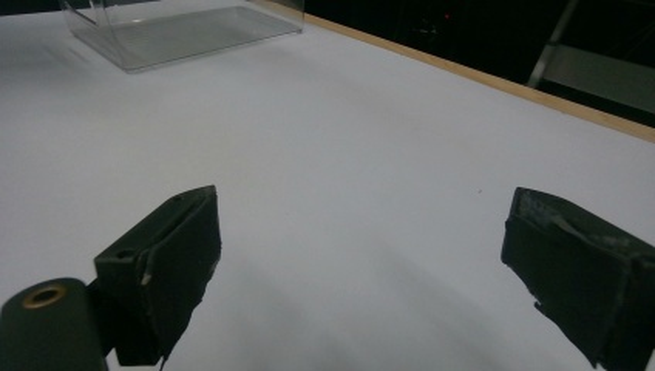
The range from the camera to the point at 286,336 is 15cm.
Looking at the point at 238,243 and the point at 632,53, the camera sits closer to the point at 238,243.
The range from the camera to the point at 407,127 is 30cm.
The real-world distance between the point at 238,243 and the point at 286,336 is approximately 6cm.
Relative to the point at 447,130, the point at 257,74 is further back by 6cm.
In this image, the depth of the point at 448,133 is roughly 30cm.
